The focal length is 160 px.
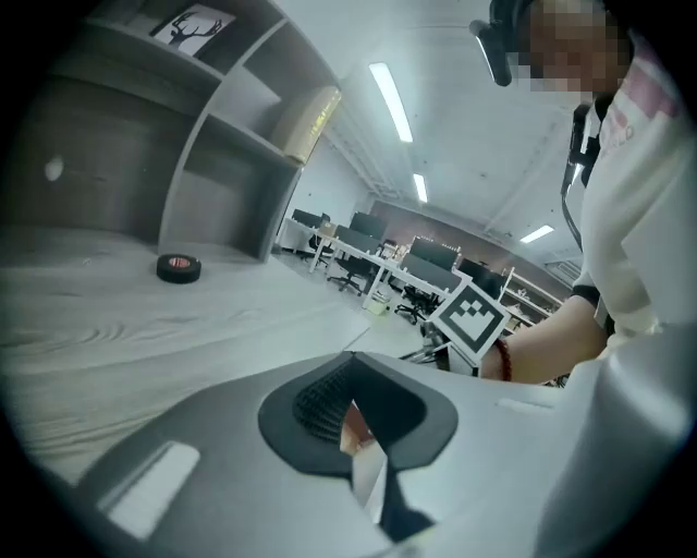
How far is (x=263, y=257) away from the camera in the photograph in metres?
0.42

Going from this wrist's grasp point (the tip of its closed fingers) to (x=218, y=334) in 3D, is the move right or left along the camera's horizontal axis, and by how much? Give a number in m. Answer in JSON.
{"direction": "left", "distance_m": 0.156}

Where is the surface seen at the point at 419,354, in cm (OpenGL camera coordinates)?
(7.4, -8.8, -15.7)

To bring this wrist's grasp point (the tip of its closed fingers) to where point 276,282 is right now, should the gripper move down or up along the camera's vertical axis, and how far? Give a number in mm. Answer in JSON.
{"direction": "up", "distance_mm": 29}

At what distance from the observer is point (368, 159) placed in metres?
3.47

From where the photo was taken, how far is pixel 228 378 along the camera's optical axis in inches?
4.37

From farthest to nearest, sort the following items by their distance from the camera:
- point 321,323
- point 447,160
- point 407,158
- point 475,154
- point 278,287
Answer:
point 407,158 → point 447,160 → point 475,154 → point 278,287 → point 321,323

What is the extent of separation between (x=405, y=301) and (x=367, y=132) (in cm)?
358.1

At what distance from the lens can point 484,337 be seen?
0.12 meters

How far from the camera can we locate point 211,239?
0.38 m

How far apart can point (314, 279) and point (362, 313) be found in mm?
1028

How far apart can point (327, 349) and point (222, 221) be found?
443 millimetres

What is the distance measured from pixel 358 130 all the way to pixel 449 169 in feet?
5.90

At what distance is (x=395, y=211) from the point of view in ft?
15.61

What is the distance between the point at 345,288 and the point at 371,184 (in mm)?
3273

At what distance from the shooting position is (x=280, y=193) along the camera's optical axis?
398mm

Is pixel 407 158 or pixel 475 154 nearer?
pixel 475 154

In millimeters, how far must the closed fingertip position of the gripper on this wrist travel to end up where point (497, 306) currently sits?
145

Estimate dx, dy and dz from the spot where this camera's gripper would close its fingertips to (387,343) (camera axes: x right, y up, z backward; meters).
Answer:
(0.403, -0.753, -1.621)

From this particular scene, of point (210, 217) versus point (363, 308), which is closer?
point (210, 217)

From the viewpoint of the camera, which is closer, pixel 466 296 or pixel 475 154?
pixel 466 296

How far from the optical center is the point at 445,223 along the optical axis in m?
4.09

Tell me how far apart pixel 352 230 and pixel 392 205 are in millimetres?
2963

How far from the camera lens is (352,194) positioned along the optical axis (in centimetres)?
450.8

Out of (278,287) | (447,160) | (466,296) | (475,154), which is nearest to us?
(466,296)

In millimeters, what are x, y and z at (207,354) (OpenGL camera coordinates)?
(-138, -80, -119)

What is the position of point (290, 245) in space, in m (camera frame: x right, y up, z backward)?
(-1.408, 0.613, -3.710)
